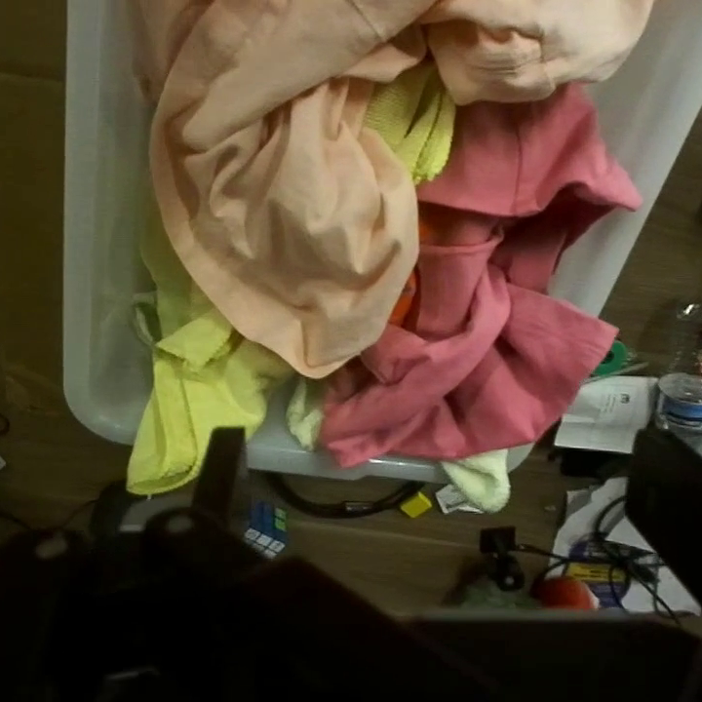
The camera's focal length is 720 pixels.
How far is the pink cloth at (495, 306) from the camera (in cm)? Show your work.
True size ≈ 20.1 cm
Edges: (426, 457), (590, 104)
Size in the image = √((590 - 426)² + (457 - 104)²) = 389 px
Distance = focal length · true size / size in the image = 720 · 20.1 / 389 = 37.2 cm
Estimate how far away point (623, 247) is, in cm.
34.6
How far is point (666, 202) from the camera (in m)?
0.72
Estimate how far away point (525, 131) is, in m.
0.34
